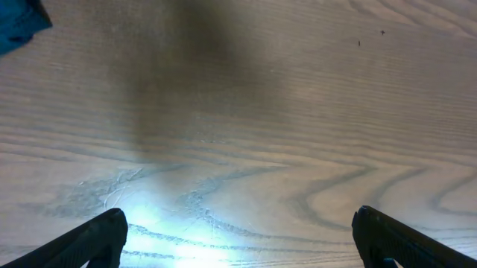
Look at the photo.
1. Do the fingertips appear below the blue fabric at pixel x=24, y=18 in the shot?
yes
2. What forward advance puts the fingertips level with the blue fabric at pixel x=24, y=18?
5.1 inches
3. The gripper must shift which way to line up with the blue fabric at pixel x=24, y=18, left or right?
left
